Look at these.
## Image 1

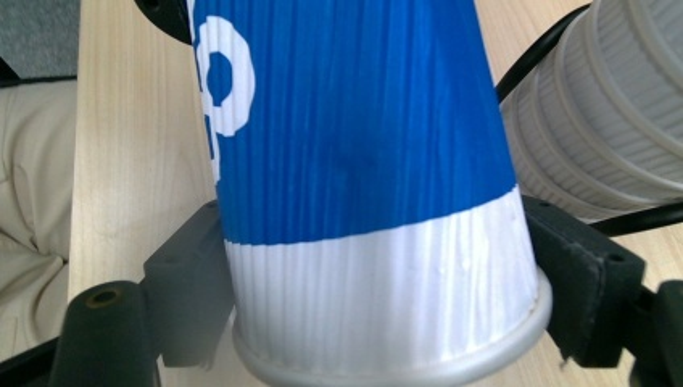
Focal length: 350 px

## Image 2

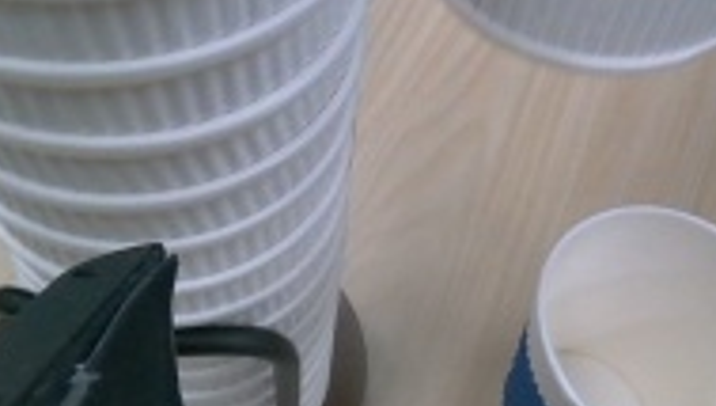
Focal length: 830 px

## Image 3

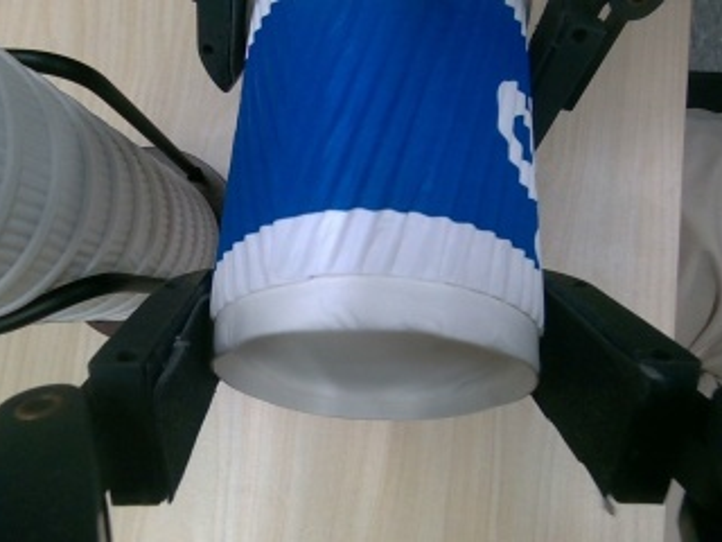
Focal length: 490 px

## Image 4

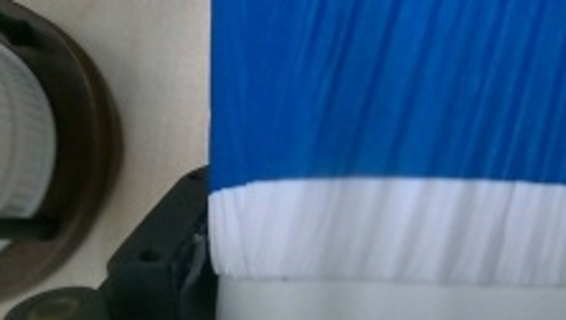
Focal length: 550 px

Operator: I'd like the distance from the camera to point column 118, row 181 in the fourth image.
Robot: Close to 7.7 in.
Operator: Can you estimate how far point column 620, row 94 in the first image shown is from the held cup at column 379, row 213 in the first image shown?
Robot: ~3.8 in
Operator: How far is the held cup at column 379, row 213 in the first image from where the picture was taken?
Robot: About 2.0 in.
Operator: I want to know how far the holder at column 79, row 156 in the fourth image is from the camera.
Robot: Somewhere near 7.4 in.
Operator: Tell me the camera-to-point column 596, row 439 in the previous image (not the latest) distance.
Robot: About 3.0 in from the camera.
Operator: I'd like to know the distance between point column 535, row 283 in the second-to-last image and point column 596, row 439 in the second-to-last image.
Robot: About 1.0 in, straight-line.
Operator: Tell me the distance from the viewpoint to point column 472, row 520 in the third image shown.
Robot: Depth: 10.0 in.
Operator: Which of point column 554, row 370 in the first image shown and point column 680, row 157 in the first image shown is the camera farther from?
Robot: Looks like point column 554, row 370 in the first image shown.
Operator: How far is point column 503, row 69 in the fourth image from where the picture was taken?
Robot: About 2.1 in.
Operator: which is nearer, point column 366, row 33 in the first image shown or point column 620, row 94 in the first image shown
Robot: Point column 366, row 33 in the first image shown, it seems.
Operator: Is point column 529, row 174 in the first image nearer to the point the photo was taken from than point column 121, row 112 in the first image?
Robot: Yep.
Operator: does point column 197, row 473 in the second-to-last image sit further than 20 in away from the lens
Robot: Nope.
